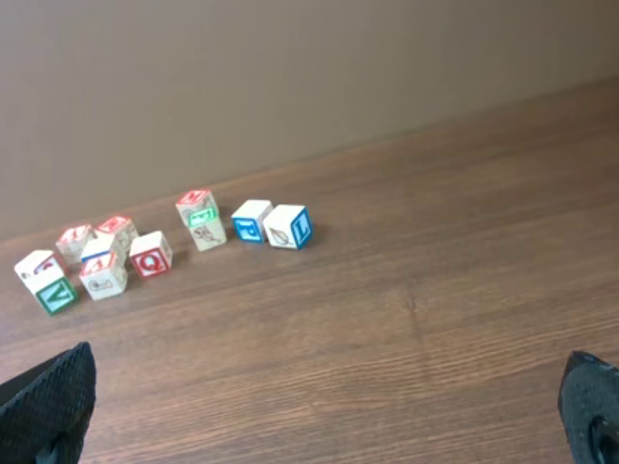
Operator: In this wrist-cam shot, is the red-lettered cube at pixel [151, 255] on the left or the right side of the fingers?
Robot: Left.
Operator: Looking down the gripper's axis, how far ahead of the tips is the white cube at pixel [288, 223]?
Robot: About 12.4 in.
Operator: Lateral offset, tool tip to the white cube at pixel [288, 223]?
Robot: Left: 1.5 in.
Operator: if the hand moves 21 in straight ahead, does it still fall short of the red-lettered cube at pixel [151, 255]
Robot: Nope.
